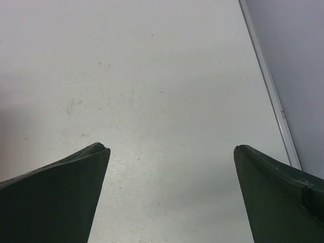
you're the gripper. is the metal strip @ (268, 86) less than 21 inches from your fingertips? -> Yes
